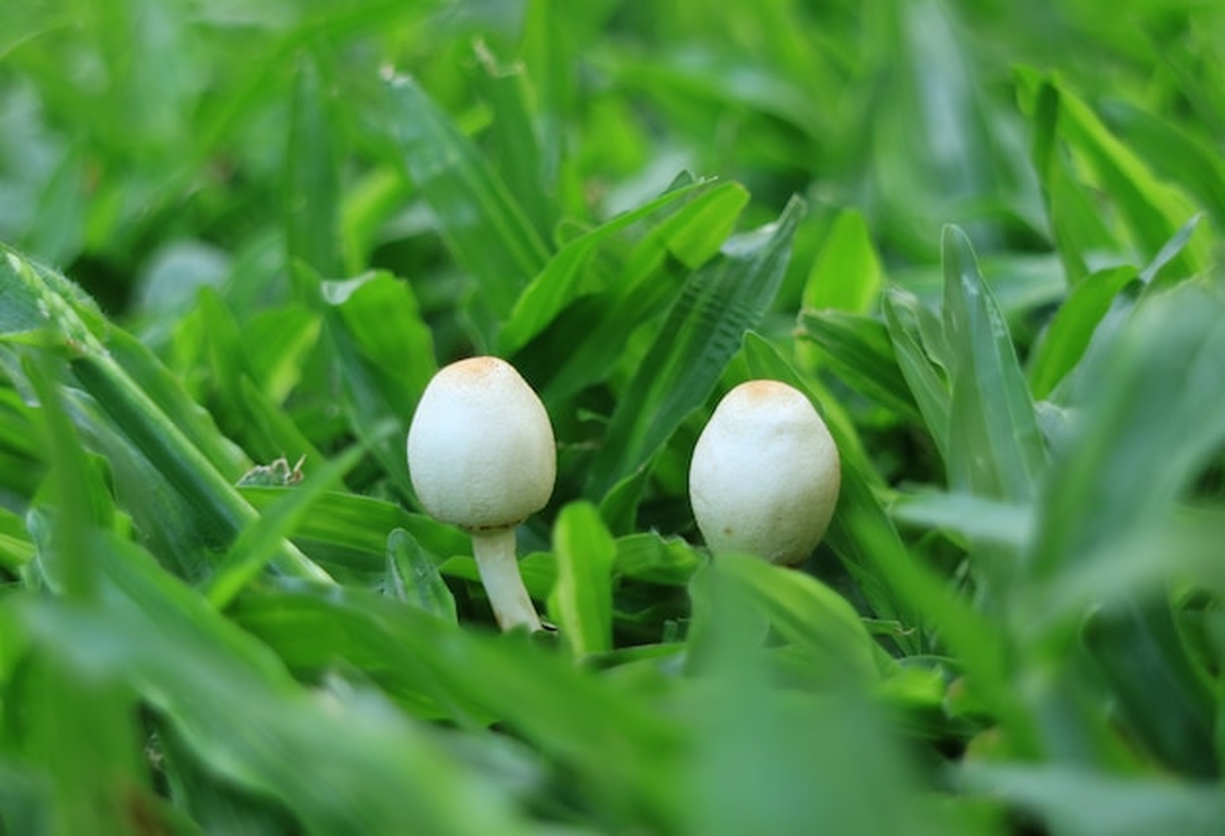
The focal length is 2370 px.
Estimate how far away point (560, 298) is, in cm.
33.6
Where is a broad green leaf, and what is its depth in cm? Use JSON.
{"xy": [490, 688], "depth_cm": 23.1}
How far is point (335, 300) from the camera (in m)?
0.336
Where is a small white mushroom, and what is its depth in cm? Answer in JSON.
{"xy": [486, 468], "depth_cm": 27.8}
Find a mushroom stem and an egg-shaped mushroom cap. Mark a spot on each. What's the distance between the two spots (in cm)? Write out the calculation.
Mushroom stem: pixel (503, 578), depth ≈ 29.1 cm
Egg-shaped mushroom cap: pixel (764, 474), depth ≈ 27.7 cm
Gap across the image ≈ 3.4 cm
Depth gap = 29.1 − 27.7 = 1.4 cm
Straight-line distance = √(gap across the image² + depth gap²) = √(3.4² + 1.4²) = 3.7 cm
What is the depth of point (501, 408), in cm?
27.9
